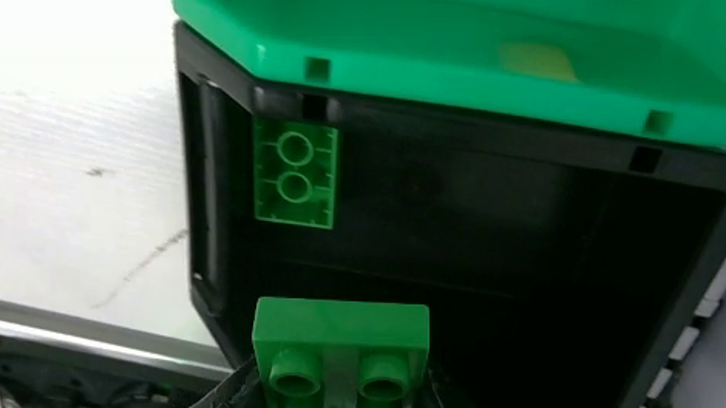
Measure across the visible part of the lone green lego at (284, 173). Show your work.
True size ~ 3.2 cm
Endpoints: (254, 172), (336, 176)
Size in pixels = sqrt((336 - 254)**2 + (176 - 172)**2) = 82 px
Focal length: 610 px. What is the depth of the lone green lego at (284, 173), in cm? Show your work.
Depth = focal length * true size / size in pixels = 610 * 3.2 / 82 = 23.8 cm
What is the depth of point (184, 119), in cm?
21.3
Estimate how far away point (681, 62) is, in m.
0.185
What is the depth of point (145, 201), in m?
0.277
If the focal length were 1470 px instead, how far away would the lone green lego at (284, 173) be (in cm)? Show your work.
Depth = focal length * true size / size in pixels = 1470 * 3.2 / 82 = 57.4 cm
